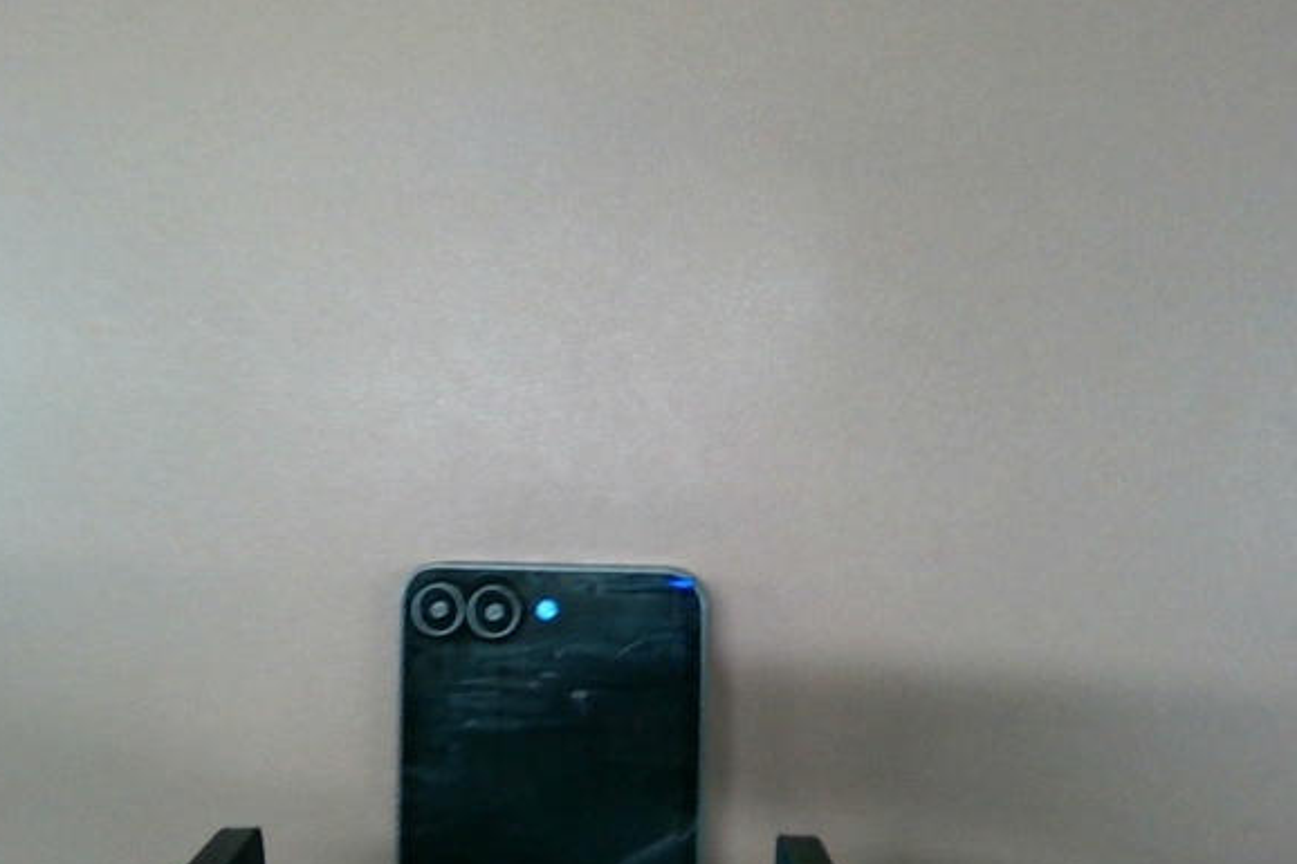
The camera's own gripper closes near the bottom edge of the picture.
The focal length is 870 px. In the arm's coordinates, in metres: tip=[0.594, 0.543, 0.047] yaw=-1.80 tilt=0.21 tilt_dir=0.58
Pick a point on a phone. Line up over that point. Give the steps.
Phone: pixel (550, 692)
Spot straight below the gripper: (562, 801)
Error right in the picture ~ -0.003 m
Error up in the picture ~ 0.025 m
Picture right, in the arm's axes = (cos(yaw), sin(yaw)) = (cos(-1.80), sin(-1.80)) = (-0.227, -0.974)
Picture up, in the arm's axes = (-sin(yaw), cos(yaw)) = (0.974, -0.227)
Move = error right * picture right + error up * picture up = -0.003 * (-0.227, -0.974) + 0.025 * (0.974, -0.227) = (0.025, -0.003) m
Goal = tip + move = (0.594, 0.543) + (0.025, -0.003) = (0.619, 0.540) m
Length of the move = sqrt(0.025**2 + (-0.003)**2) = 0.025 m
Lined up before the move (within 0.02 m)? 0.025 >= 0.02, so no
